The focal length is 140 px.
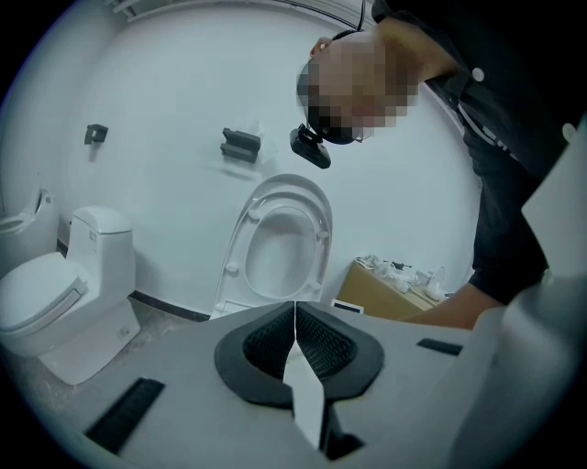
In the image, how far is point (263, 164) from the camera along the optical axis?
2.130ft

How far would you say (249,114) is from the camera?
1.817 feet

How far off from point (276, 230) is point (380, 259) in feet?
2.843

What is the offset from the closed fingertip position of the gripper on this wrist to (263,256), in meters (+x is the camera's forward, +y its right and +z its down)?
(0.423, -0.125, 0.035)

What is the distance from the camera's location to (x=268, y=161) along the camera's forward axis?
64.9 cm

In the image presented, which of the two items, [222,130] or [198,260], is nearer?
[222,130]

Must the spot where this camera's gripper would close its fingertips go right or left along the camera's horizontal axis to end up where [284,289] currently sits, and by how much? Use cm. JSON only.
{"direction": "left", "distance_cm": 4.3}

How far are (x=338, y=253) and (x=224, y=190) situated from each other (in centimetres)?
77.6

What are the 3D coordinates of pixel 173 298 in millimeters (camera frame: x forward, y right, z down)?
(712, -809, 438)

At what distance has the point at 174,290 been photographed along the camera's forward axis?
0.704 metres

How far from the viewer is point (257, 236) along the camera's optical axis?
0.508 metres

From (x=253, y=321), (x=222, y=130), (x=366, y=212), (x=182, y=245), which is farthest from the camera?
(x=366, y=212)

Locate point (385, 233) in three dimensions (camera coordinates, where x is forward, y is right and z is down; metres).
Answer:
(0.925, 0.692, -0.005)

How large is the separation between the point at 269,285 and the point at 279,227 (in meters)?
0.238

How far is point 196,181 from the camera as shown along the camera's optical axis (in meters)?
0.601

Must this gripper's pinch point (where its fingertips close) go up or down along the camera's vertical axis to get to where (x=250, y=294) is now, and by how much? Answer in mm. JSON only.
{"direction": "down", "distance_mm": 173}

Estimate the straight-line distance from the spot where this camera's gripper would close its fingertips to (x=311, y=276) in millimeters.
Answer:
434

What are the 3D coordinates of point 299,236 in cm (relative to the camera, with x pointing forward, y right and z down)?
(55.8, 2.4, 1.2)

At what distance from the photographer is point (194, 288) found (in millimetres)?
730

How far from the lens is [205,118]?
512 mm

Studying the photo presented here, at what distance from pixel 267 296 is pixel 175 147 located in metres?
0.857

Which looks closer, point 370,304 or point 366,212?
point 370,304

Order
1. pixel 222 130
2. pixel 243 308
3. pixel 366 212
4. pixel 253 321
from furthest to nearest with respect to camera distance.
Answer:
pixel 366 212 → pixel 222 130 → pixel 243 308 → pixel 253 321

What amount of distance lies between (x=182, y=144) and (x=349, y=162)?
93.4 cm

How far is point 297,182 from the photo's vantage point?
0.539 m

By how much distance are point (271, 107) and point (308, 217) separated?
619 millimetres

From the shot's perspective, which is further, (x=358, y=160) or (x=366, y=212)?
(x=366, y=212)
